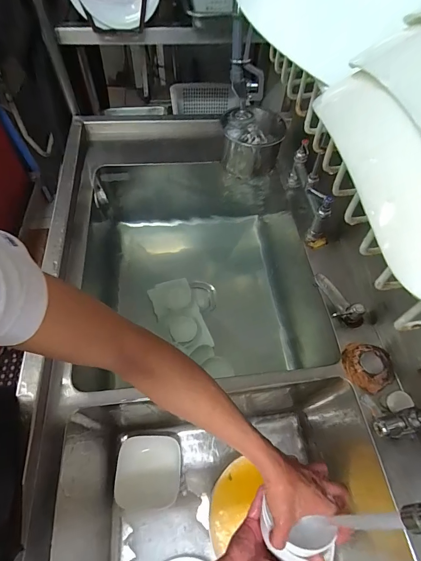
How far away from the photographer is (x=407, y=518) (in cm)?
29.9

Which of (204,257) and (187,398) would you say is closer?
(187,398)

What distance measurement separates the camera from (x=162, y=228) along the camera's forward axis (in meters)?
0.979

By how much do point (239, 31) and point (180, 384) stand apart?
792 millimetres

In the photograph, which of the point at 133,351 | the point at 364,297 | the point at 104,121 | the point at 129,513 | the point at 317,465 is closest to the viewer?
the point at 133,351

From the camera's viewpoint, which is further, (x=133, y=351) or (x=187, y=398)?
(x=187, y=398)

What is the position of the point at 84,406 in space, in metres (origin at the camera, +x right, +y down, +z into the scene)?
(-0.216, 0.216, 0.530)

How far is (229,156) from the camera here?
34.56 inches

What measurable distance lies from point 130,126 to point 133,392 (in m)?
0.813

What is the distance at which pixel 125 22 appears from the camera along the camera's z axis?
77.3cm

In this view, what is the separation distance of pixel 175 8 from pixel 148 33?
5.31 inches

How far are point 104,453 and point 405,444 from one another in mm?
616

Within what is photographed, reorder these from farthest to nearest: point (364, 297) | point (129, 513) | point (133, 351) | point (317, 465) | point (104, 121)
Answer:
point (104, 121), point (129, 513), point (364, 297), point (317, 465), point (133, 351)

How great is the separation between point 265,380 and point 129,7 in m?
0.905

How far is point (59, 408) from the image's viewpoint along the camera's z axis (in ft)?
1.729

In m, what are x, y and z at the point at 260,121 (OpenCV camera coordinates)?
(0.136, -0.431, 0.841)

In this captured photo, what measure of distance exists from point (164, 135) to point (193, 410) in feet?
2.929

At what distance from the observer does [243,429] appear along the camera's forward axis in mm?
394

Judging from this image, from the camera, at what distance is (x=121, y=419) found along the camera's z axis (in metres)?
0.798

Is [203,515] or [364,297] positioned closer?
[364,297]

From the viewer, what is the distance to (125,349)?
327 millimetres

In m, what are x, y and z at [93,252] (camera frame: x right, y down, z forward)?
(-0.405, -0.098, 1.067)

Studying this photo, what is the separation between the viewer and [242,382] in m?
0.566
